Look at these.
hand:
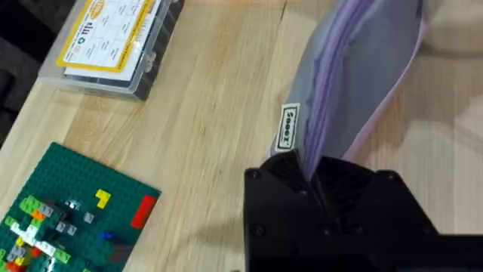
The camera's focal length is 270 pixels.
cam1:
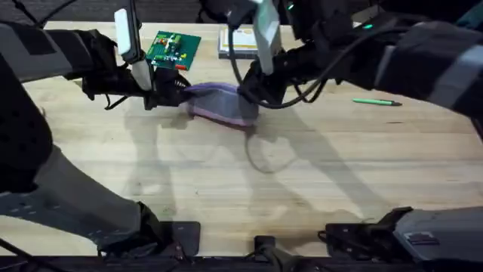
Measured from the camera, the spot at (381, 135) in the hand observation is 10.4 in away.
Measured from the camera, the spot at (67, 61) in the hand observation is 13.0 in away.
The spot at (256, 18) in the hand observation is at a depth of 13.6 in.
